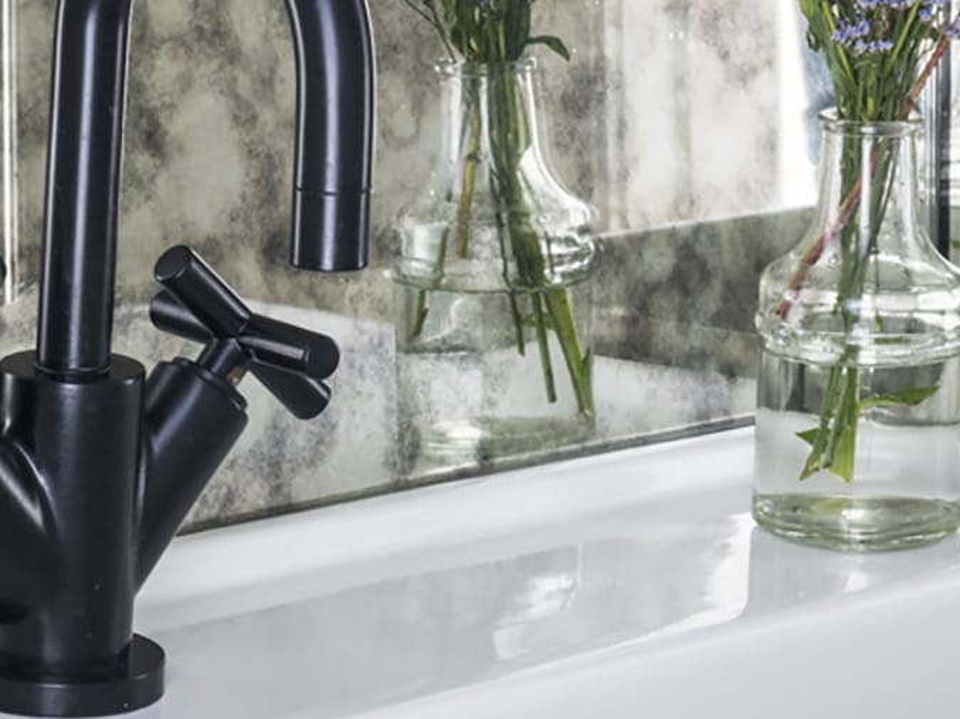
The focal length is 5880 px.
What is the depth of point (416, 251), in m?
1.752
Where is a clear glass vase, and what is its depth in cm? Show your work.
Location: (860, 358)
Edges: (852, 549), (872, 129)
Span in the image = √((872 - 852)² + (549 - 129)²) = 420 px
Actual span ≈ 12.2 cm
Distance from the camera = focal length · actual span / span in the image = 5880 · 12.2 / 420 = 170.8 cm
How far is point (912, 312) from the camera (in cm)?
171.0
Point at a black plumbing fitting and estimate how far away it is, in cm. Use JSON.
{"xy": [88, 403], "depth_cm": 150.9}
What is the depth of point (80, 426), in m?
1.509
